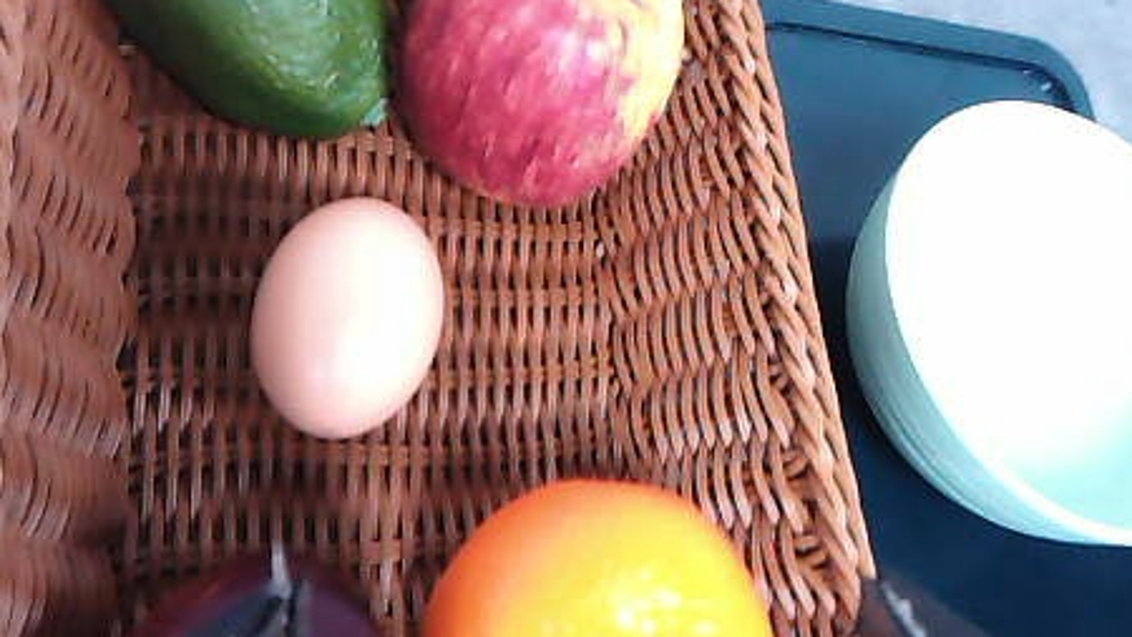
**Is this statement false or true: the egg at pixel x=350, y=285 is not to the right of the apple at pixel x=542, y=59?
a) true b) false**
a)

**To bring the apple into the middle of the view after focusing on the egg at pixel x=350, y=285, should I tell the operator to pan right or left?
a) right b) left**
a)

